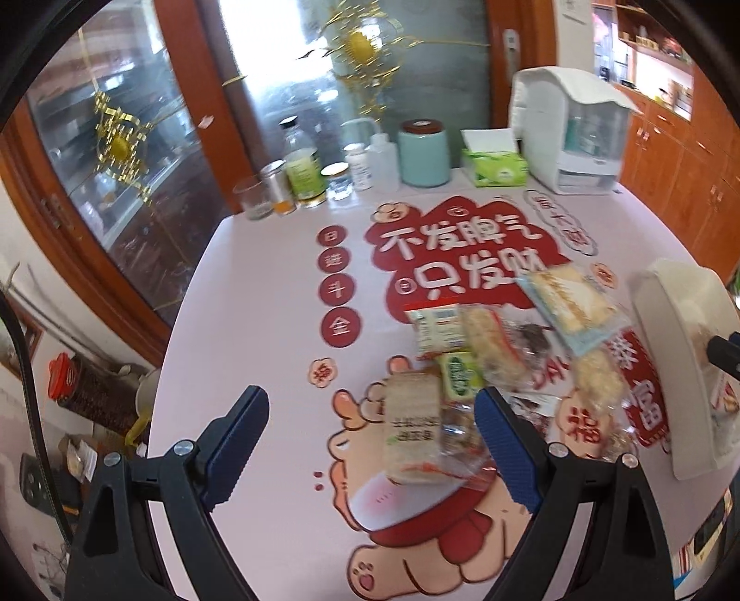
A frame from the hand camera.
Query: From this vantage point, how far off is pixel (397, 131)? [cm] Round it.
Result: 49cm
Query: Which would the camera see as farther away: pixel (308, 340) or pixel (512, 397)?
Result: pixel (308, 340)
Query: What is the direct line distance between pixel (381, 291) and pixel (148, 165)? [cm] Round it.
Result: 71cm
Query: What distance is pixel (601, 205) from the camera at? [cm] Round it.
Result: 46cm
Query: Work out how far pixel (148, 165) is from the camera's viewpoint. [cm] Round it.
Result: 50cm
